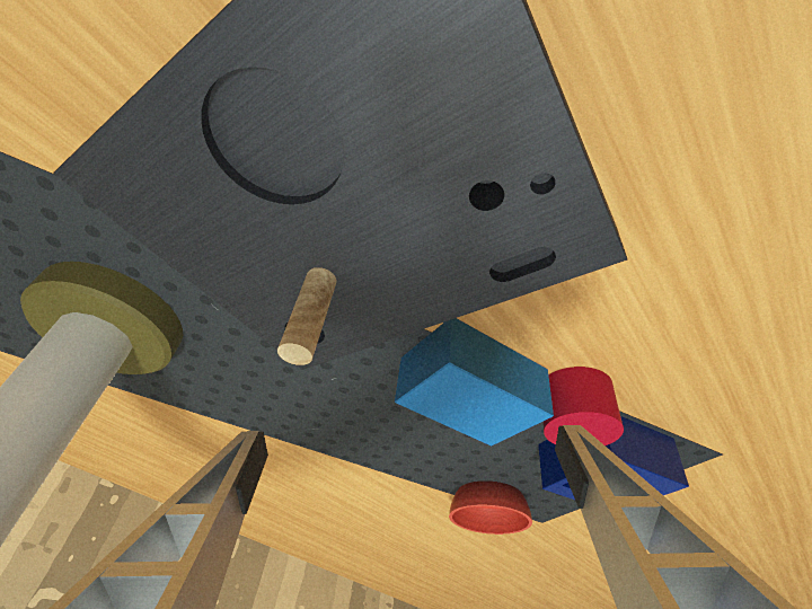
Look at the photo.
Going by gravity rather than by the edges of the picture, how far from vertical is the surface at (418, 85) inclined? About 90 degrees.
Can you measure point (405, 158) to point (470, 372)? About 12 cm.
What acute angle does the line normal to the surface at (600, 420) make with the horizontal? About 89 degrees.
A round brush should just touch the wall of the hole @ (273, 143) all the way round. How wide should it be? About 5 cm.
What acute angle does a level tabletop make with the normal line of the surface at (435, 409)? About 90 degrees.
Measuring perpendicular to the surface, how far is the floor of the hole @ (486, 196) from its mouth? About 2 cm.
